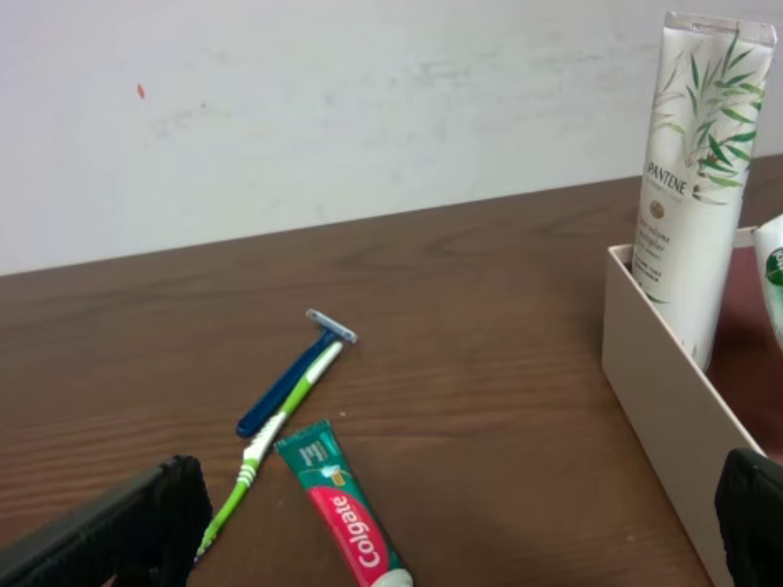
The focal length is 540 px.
Prompt: Which direction, right or left, would you tug the green toothbrush located at (254, 451) to get it farther from the middle of the image?
Response: Left

Prompt: Which image half, left or right, should the arm drop a lid in so it shares a side with the green toothbrush located at (254, 451)?
Response: Left

